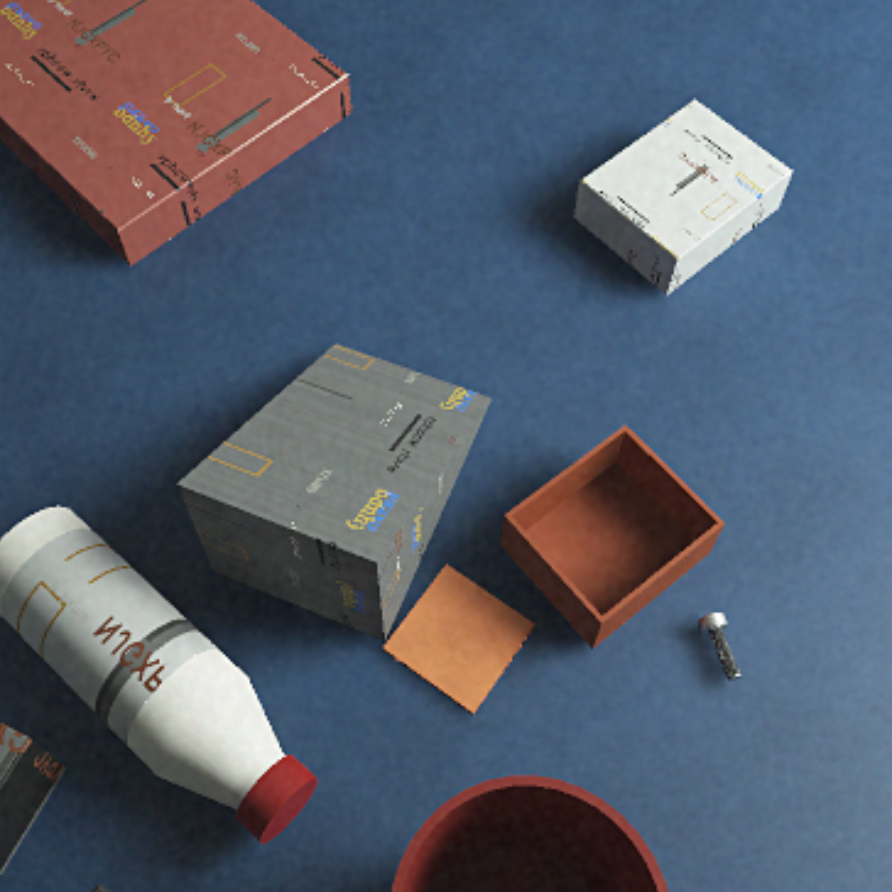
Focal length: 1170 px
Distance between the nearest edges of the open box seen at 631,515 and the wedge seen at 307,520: 3.0 cm
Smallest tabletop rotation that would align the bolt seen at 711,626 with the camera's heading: 16°
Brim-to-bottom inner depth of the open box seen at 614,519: 3.0 cm
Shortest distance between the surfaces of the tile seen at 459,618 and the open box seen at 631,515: 1.3 cm
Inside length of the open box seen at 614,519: 6.4 cm
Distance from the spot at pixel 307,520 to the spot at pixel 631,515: 16.0 cm
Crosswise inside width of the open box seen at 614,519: 5.5 cm
